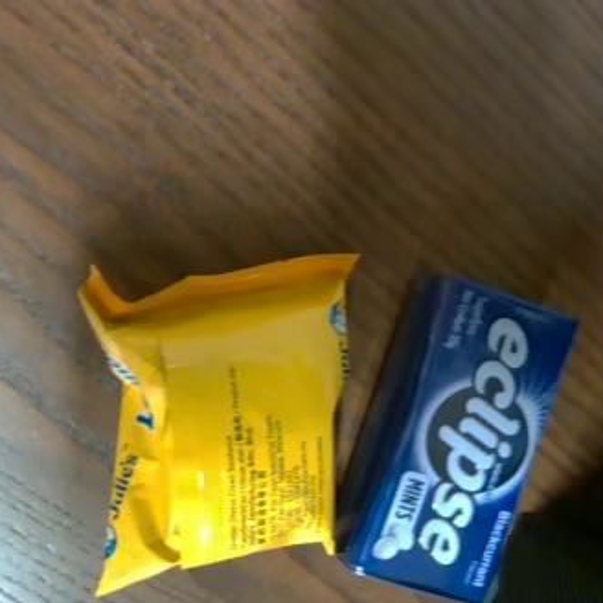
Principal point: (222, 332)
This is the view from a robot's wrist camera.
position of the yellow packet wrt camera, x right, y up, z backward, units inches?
(0.0, -0.1, -5.0)

